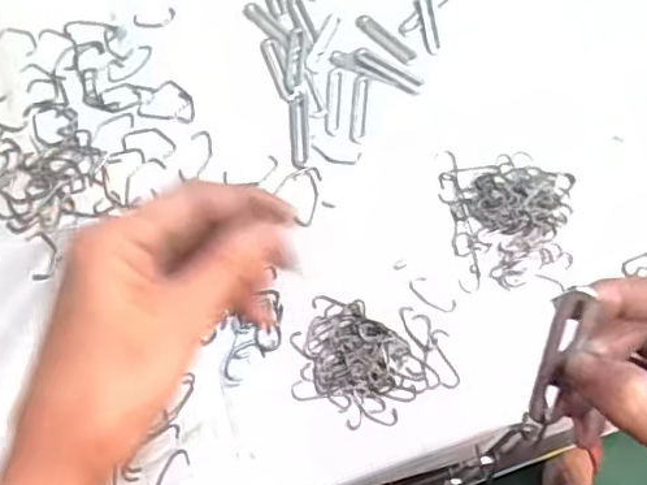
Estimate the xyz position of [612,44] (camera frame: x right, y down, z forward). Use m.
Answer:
(0.218, -0.149, 0.560)

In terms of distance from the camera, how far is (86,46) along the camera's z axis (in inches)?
21.83

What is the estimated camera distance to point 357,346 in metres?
0.453

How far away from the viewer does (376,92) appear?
0.541 m

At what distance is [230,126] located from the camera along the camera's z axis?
0.525 metres

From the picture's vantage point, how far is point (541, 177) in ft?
1.654

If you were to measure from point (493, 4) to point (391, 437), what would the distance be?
13.50 inches

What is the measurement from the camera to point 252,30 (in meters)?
0.564

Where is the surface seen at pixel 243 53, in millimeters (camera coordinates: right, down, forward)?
(-60, -141, 554)

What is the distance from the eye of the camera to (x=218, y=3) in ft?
1.889

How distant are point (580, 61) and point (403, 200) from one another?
0.584 feet

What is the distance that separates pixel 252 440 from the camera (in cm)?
43.0

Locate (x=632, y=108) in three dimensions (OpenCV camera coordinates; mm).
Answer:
(220, -95, 529)

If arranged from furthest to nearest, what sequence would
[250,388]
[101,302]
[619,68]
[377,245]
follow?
[619,68] → [377,245] → [250,388] → [101,302]

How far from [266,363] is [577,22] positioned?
1.166 ft

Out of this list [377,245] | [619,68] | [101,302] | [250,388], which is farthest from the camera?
[619,68]

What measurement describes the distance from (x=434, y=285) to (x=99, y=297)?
27.4cm

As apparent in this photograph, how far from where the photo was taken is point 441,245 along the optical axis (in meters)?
0.488

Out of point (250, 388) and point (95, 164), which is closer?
point (250, 388)

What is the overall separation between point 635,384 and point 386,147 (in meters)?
0.315

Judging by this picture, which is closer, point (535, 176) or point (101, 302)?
point (101, 302)

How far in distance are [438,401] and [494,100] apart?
0.729ft

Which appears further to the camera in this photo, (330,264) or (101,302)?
(330,264)
